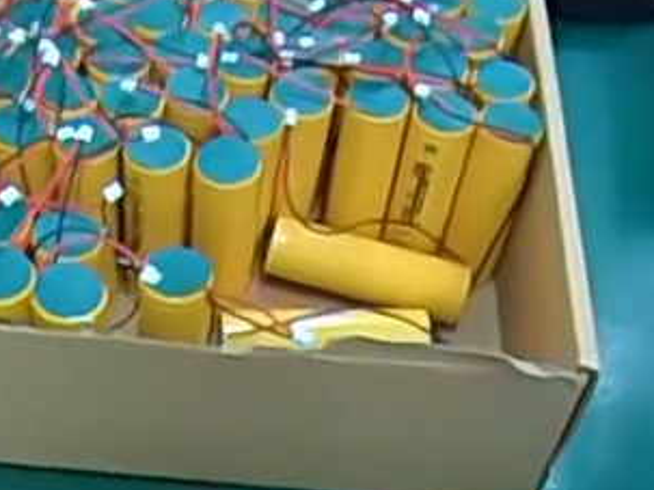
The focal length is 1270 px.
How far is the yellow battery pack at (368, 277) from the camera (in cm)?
44.6
